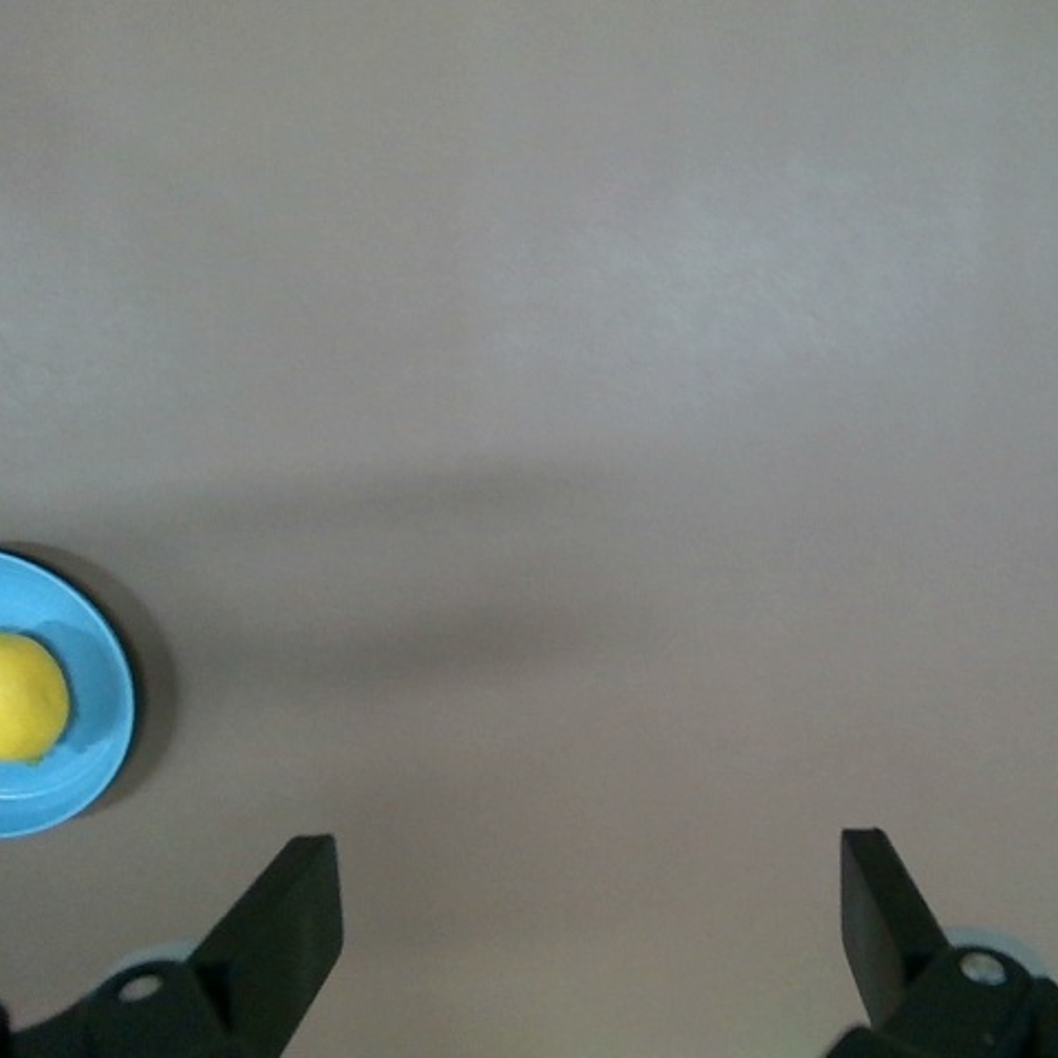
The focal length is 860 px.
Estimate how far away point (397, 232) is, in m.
0.527
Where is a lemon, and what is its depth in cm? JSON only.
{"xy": [5, 695], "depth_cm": 50.9}
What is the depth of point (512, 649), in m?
0.579
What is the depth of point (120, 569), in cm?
55.6
